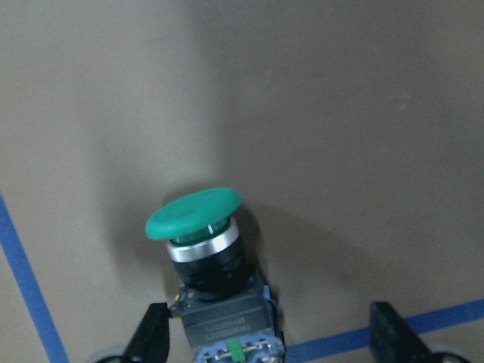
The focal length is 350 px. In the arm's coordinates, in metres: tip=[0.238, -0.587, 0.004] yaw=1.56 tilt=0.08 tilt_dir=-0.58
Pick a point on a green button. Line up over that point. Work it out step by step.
Green button: pixel (193, 218)
Going straight down, the gripper lands at: (271, 308)
Gap right in the image ≈ -0.029 m
Gap up in the image ≈ 0.051 m
Image right, in the arm's axes = (cos(yaw), sin(yaw)) = (cos(1.56), sin(1.56)) = (0.011, 1.000)
Image up, in the arm's axes = (-sin(yaw), cos(yaw)) = (-1.000, 0.011)
Move = gap right * image right + gap up * image up = -0.029 * (0.011, 1.000) + 0.051 * (-1.000, 0.011) = (-0.051, -0.028) m
Target = tip + move = (0.238, -0.587) + (-0.051, -0.028) = (0.187, -0.615) m
Distance to move = sqrt((-0.051)^2 + (-0.028)^2) = 0.058 m
Lined up before the move (within 0.02 m)? 0.058 >= 0.02, so no
